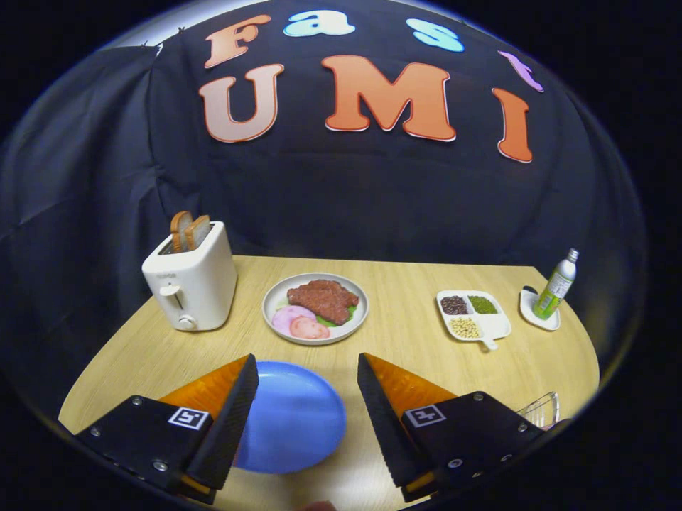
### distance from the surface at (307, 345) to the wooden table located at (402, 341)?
Best guess: 6.3 inches.

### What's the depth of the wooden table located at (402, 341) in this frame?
It's about 14.3 inches away.

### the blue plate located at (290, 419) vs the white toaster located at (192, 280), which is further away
The white toaster is further away.

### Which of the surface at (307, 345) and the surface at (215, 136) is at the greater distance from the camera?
Looks like the surface at (215, 136).

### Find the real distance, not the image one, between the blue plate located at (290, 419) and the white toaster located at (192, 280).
My estimate is 10.5 inches.

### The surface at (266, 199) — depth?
26.1 inches, roughly.

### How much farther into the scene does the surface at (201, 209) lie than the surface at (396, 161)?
Around 6.5 inches, I think.

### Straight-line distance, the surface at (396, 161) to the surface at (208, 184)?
It's about 23.5 inches.

